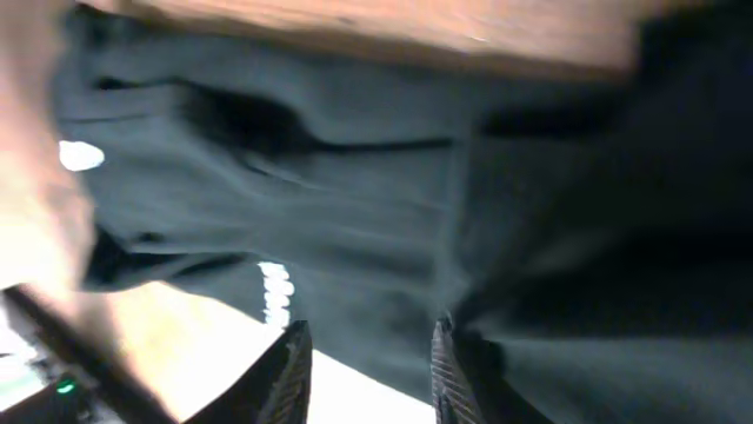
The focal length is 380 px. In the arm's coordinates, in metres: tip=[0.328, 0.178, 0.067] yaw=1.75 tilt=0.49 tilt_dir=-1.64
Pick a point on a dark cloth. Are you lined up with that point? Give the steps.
Dark cloth: pixel (526, 205)
Where the gripper would land: (444, 262)
Error right in the image ≈ 0.026 m
Error up in the image ≈ 0.026 m
Image right, in the arm's axes = (cos(yaw), sin(yaw)) = (cos(1.75), sin(1.75)) = (-0.178, 0.984)
Image up, in the arm's axes = (-sin(yaw), cos(yaw)) = (-0.984, -0.178)
Move = error right × image right + error up × image up = 0.026 × (-0.178, 0.984) + 0.026 × (-0.984, -0.178) = (-0.030, 0.021) m
Goal = tip + move = (0.328, 0.178) + (-0.030, 0.021) = (0.298, 0.199) m
Distance to move = √((-0.030)² + 0.021²) = 0.037 m
Lined up (within 0.02 m)? 0.037 ≥ 0.02, so no
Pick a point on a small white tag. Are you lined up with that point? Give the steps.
Small white tag: pixel (82, 158)
Where the gripper would land: (444, 262)
Error right in the image ≈ -0.206 m
Error up in the image ≈ 0.024 m
Image right, in the arm's axes = (cos(yaw), sin(yaw)) = (cos(1.75), sin(1.75)) = (-0.178, 0.984)
Image up, in the arm's axes = (-sin(yaw), cos(yaw)) = (-0.984, -0.178)
Move = error right × image right + error up × image up = -0.206 × (-0.178, 0.984) + 0.024 × (-0.984, -0.178) = (0.013, -0.207) m
Goal = tip + move = (0.328, 0.178) + (0.013, -0.207) = (0.341, -0.029) m
Distance to move = √(0.013² + (-0.207)²) = 0.207 m
Lined up (within 0.02 m)? 0.207 ≥ 0.02, so no
